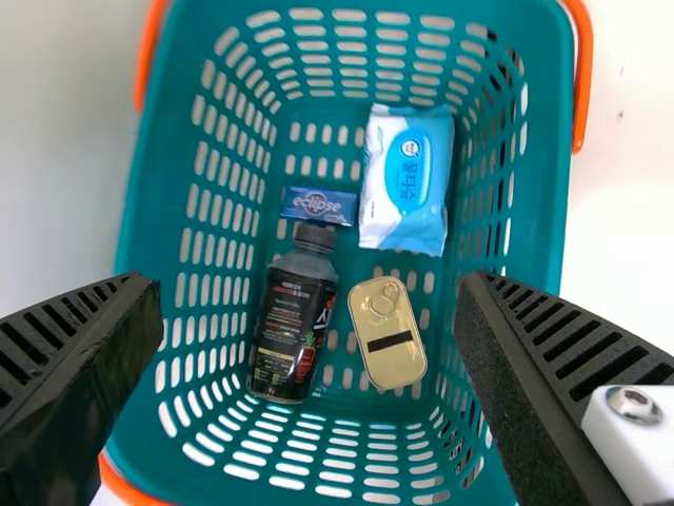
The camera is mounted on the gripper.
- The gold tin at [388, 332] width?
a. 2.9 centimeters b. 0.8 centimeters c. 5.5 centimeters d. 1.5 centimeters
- c
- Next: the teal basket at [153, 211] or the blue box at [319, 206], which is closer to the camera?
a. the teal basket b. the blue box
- a
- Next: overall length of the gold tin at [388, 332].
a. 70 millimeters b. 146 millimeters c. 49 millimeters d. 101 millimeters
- d
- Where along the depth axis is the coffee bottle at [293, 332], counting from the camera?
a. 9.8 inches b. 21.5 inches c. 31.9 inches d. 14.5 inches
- d
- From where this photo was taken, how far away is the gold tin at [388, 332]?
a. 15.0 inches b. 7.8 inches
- a
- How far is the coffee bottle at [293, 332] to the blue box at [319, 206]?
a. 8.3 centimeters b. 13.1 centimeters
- b
